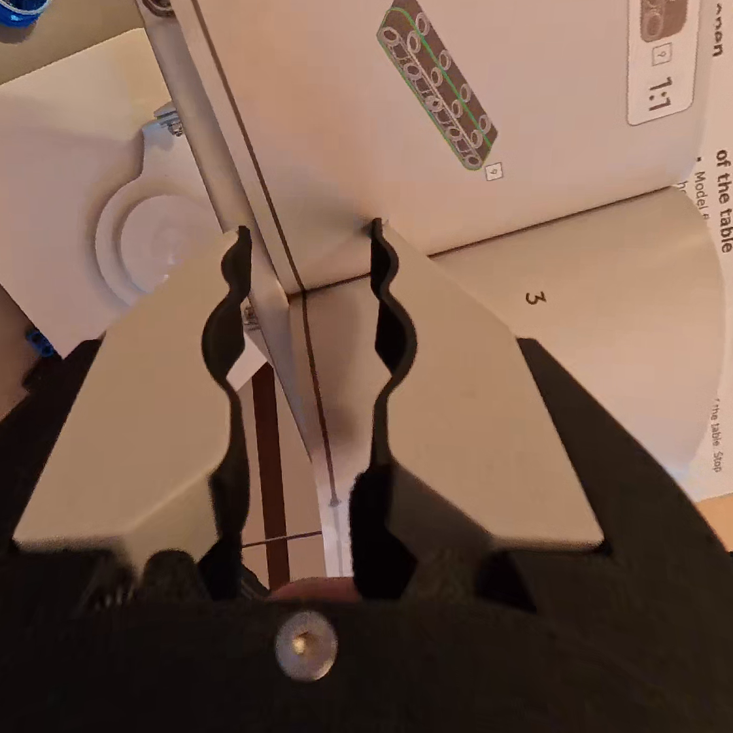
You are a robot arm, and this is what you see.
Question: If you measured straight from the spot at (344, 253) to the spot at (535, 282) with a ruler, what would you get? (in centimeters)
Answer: Approximately 5.5cm

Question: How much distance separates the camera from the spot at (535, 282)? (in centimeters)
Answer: Approximately 15.4cm

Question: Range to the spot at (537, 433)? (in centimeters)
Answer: Approximately 8.2cm

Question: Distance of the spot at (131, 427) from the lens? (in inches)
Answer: Approximately 2.9in

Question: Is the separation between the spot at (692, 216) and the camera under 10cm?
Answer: No

